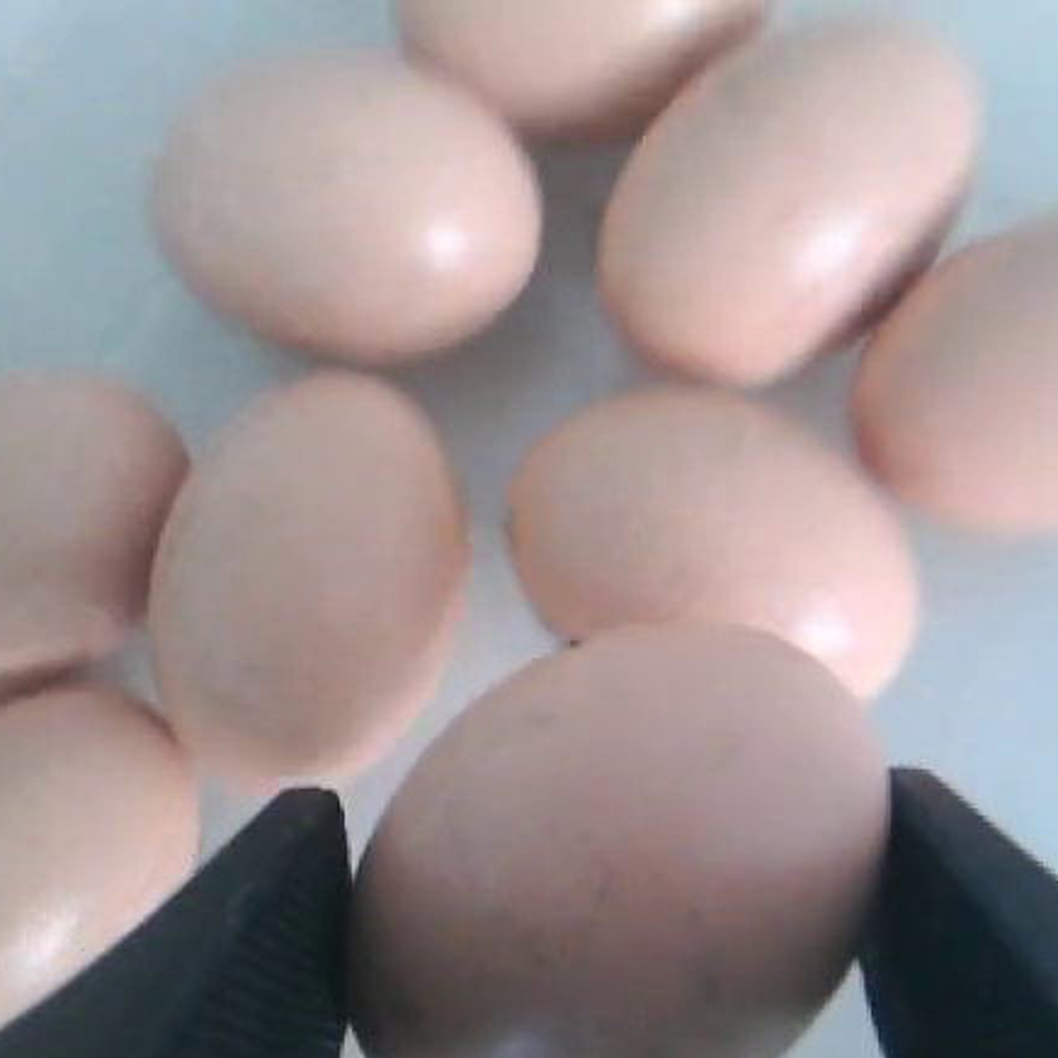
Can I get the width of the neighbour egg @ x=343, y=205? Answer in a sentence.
The neighbour egg @ x=343, y=205 is approximately 5.2 centimeters in width.

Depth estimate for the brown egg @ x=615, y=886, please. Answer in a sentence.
By my estimate, the brown egg @ x=615, y=886 is 8.9 centimeters from the camera.

